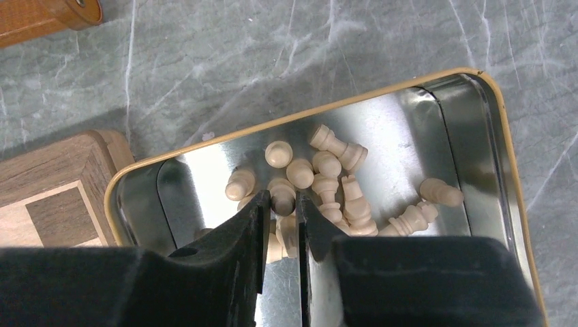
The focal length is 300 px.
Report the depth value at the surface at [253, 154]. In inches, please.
7 in.

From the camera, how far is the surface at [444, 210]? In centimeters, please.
19 cm.

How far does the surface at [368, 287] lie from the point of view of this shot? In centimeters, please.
3 cm.

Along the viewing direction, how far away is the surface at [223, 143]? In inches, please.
7 in.

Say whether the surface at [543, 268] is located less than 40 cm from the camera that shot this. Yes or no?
Yes.

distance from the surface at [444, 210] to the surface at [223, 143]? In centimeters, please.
15 cm.

